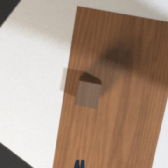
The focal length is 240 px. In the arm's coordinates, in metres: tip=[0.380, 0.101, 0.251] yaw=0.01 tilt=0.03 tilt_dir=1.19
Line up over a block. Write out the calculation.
Block: pixel (88, 92)
Spot straight below the gripper: (86, 91)
Offset right in the image ≈ 0.003 m
Offset up in the image ≈ -0.002 m
Image right, in the arm's axes = (cos(yaw), sin(yaw)) = (cos(0.01), sin(0.01)) = (1.000, 0.010)
Image up, in the arm's axes = (-sin(yaw), cos(yaw)) = (-0.010, 1.000)
Move = offset right × image right + offset up × image up = 0.003 × (1.000, 0.010) + (-0.002) × (-0.010, 1.000) = (0.003, -0.002) m
Goal = tip + move = (0.380, 0.101) + (0.003, -0.002) = (0.383, 0.099) m
Length of the move = √(0.003² + (-0.002)²) = 0.004 m
Lined up before the move (within 0.02 m)? 0.004 < 0.02, so yes
